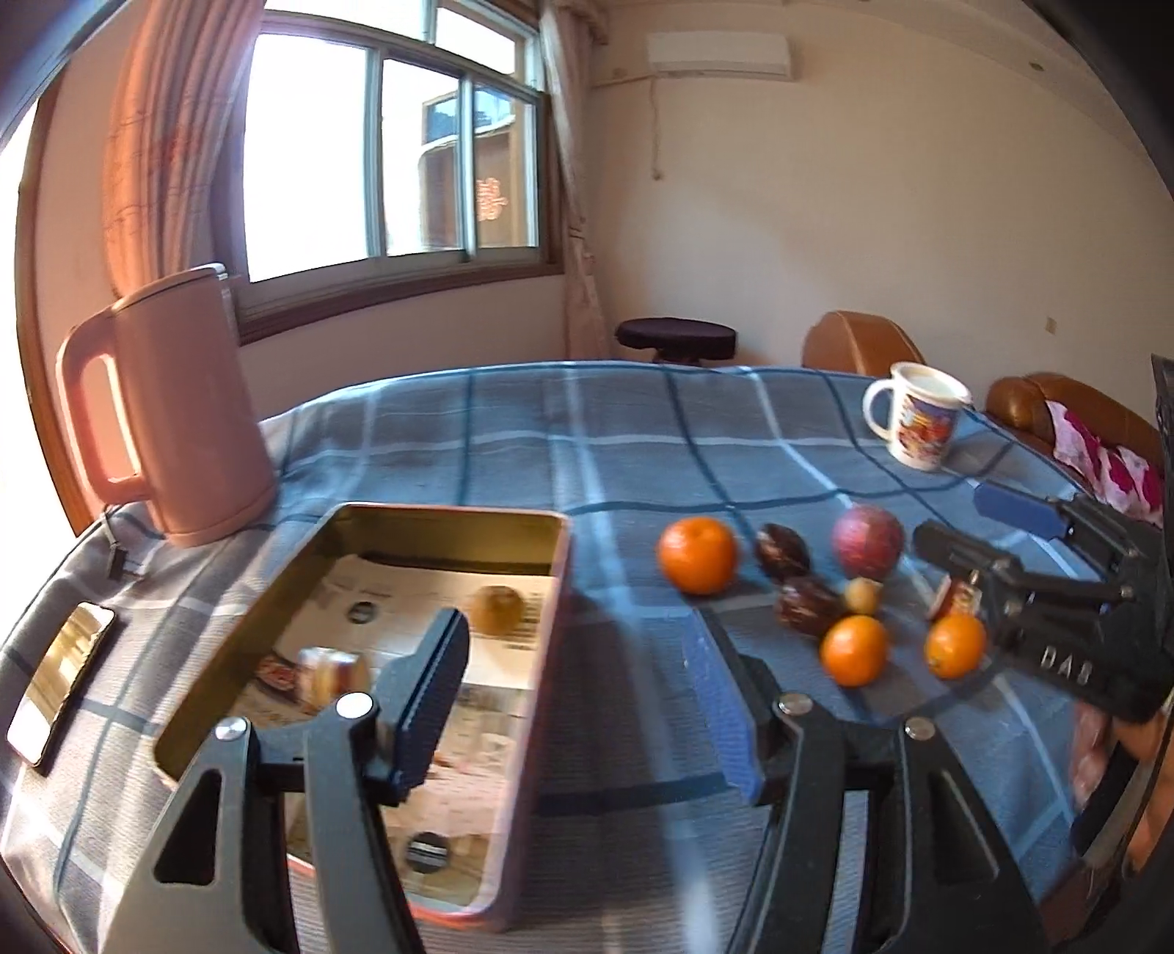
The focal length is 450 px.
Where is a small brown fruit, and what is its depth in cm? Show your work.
Pixel: (497, 607)
Edge pixels: (466, 607), (525, 615)
Size in the image = √((525 − 466)² + (615 − 607)²) = 60 px
Actual size ≈ 3.1 cm
Depth = focal length × actual size ÷ size in the image = 450 × 3.1 ÷ 60 = 23.2 cm
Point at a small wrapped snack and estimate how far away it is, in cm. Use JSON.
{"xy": [332, 676], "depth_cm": 15.9}
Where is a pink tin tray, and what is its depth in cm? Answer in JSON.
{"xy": [540, 661], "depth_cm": 15.3}
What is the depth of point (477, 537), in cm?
25.5
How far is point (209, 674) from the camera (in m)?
0.14
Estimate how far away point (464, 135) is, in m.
1.34
